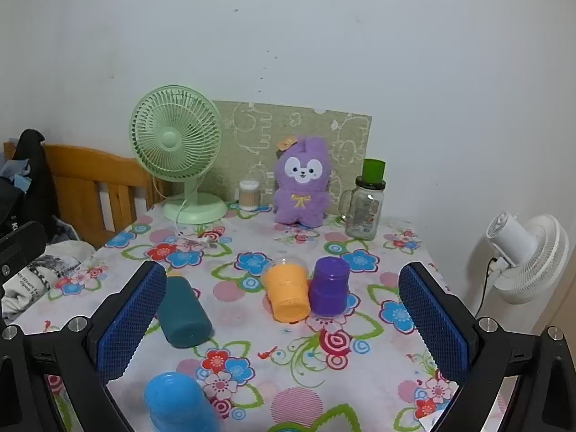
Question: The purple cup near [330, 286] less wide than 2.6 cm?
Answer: No

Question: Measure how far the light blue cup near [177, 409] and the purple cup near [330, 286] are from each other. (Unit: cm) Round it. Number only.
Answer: 27

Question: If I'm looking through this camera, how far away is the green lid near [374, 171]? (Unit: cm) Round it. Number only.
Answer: 60

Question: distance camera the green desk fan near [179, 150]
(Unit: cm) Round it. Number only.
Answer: 56

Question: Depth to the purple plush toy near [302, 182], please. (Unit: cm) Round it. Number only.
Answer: 67

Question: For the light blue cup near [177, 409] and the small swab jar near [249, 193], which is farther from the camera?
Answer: small swab jar

